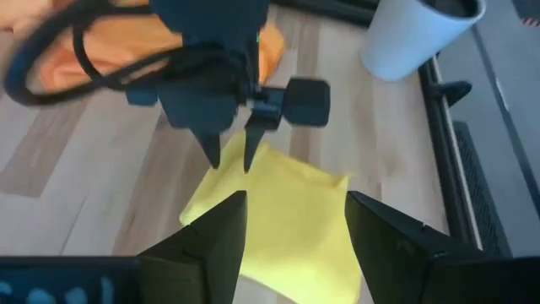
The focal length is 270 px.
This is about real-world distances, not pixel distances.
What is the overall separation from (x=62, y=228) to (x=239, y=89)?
0.787 feet

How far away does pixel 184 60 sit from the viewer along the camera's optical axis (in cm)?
19.3

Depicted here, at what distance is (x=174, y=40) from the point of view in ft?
1.264

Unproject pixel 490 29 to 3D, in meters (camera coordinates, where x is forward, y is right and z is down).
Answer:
(2.254, 1.828, -1.035)

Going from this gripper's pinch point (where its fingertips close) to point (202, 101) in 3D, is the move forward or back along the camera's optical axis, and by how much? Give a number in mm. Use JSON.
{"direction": "forward", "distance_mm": 74}

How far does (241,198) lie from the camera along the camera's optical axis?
0.318ft

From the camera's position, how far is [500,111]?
5.922 ft

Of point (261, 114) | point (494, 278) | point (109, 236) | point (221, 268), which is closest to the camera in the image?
point (494, 278)

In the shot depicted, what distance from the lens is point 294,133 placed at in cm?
38.2

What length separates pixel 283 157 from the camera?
358mm

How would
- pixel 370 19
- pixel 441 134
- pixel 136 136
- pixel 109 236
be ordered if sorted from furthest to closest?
1. pixel 370 19
2. pixel 441 134
3. pixel 136 136
4. pixel 109 236

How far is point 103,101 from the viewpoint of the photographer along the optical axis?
0.346 m

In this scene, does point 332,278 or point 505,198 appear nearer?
point 332,278

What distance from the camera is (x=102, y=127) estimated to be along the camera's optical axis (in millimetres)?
330

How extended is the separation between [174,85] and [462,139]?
2.946ft

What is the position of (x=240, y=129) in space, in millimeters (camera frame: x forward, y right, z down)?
(367, -42, -32)

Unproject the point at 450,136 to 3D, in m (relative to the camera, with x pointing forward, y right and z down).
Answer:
(0.413, 0.274, -0.026)

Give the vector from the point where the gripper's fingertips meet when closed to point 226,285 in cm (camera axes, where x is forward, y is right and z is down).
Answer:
(-3.3, -2.3, 1.8)

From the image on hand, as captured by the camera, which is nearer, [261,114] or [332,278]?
[261,114]

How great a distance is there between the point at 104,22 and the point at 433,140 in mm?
522

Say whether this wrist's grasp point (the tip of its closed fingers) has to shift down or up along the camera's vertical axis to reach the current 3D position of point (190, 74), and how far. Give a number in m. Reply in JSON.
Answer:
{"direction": "up", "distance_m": 0.073}

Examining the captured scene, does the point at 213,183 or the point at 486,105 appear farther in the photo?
the point at 486,105

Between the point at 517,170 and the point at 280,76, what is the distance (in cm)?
187.4

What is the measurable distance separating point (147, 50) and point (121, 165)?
158 mm

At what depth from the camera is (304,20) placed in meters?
0.494

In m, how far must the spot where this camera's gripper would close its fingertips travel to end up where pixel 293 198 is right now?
0.225

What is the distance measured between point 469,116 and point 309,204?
6.125 feet
